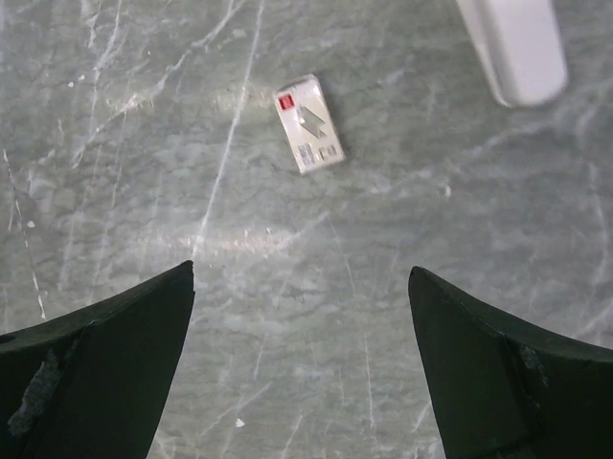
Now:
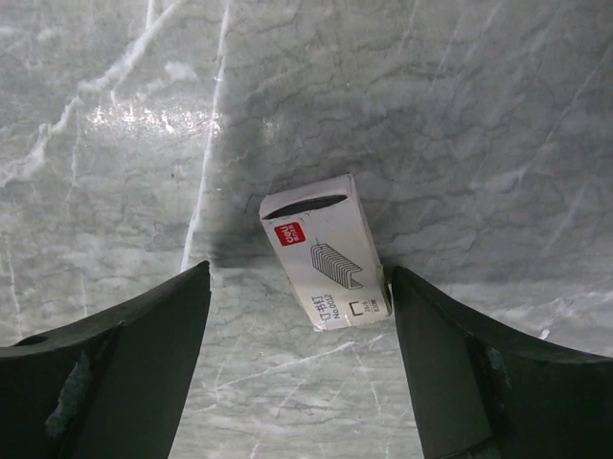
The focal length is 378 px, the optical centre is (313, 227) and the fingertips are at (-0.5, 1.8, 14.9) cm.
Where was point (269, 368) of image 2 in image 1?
[273, 247]
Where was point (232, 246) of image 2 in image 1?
[255, 135]
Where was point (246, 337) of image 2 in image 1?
[259, 214]
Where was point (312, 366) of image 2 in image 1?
[303, 241]
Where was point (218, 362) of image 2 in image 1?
[238, 245]
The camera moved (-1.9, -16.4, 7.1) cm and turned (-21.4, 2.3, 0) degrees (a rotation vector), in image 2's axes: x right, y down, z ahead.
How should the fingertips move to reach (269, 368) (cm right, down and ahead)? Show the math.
In image 1: (273, 247)
Lens distortion: small
Without the rotation = (273, 247) rotated by (21.4, -2.3, 0) degrees = (255, 101)
Parallax in y = 101 - 368 = -267 px
Pixels from centre = 101 - 227 = -126 px
Depth = (focal length × move down - pixels from centre × move ahead) / parallax = (378 × (-16.4) - (-126) × 7.1) / (-267) = (-6199.2 - (-894.6)) / (-267) = -5304.6 / (-267) = 19.9 cm
Right of the camera = (x - centre x) × depth / focal length = (269 - 313) × 19.9 / 378 = -2.3 cm
Down from the camera = (y - centre y) × depth / focal length = (368 - 227) × 19.9 / 378 = 7.4 cm
From the fingertips = (right, down, depth) - fingertips = (-2.3, 7.4, 19.9) - (-0.5, 1.8, 14.9) = (-1.8, 5.6, 5.0) cm
Between the fingers? no
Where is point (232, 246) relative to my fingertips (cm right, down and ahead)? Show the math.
In image 1: (255, 135)
Lens distortion: small
Without the rotation = (255, 135) rotated by (21.4, -2.3, 0) degrees = (227, -40)
Parallax in y = -40 - 246 = -286 px
Pixels from centre = -40 - 227 = -267 px
Depth = (focal length × move down - pixels from centre × move ahead) / parallax = (378 × (-16.4) - (-267) × 7.1) / (-286) = (-6199.2 - (-1895.7)) / (-286) = -4303.5 / (-286) = 15.0 cm
Right of the camera = (x - centre x) × depth / focal length = (232 - 313) × 15.0 / 378 = -3.2 cm
Down from the camera = (y - centre y) × depth / focal length = (246 - 227) × 15.0 / 378 = 0.8 cm
From the fingertips = (right, down, depth) - fingertips = (-3.2, 0.8, 15.0) - (-0.5, 1.8, 14.9) = (-2.7, -1.0, 0.1) cm
Between the fingers? maybe
